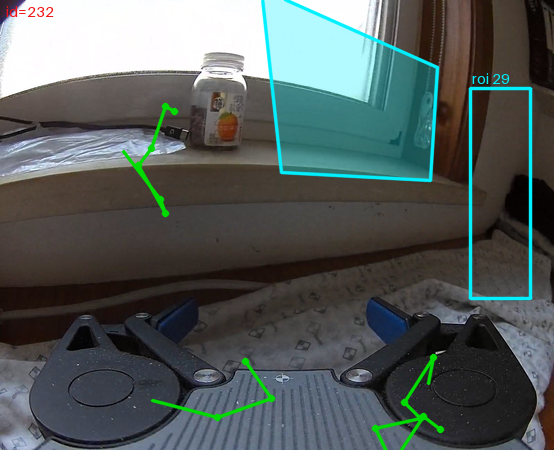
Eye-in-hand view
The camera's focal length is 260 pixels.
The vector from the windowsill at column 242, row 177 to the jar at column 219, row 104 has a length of 71 mm.
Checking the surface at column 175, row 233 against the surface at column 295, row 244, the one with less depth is the surface at column 175, row 233.
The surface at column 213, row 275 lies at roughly 237 mm from the camera.
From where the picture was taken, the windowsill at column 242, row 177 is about 172 mm away.
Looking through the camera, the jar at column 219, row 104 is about 185 mm away.
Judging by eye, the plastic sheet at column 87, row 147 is 150 mm from the camera.
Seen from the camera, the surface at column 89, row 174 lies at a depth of 124 mm.
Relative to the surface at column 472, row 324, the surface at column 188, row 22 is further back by 144 mm.
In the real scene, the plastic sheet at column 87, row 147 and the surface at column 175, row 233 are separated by 107 mm, point to point.
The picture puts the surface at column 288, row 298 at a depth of 210 mm.
